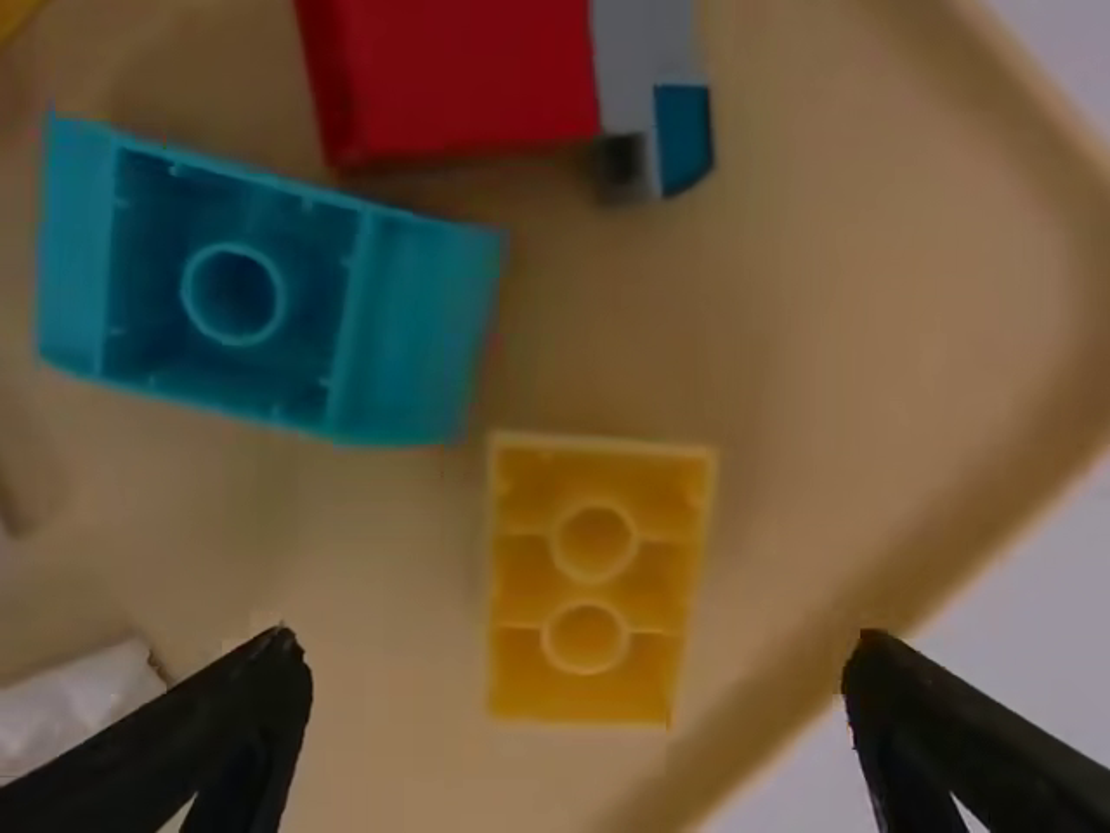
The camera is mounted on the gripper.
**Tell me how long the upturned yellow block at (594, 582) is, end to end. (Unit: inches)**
1.8 in

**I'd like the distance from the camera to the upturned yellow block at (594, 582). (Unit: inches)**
4.0 in

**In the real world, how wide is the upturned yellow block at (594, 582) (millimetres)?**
30 mm

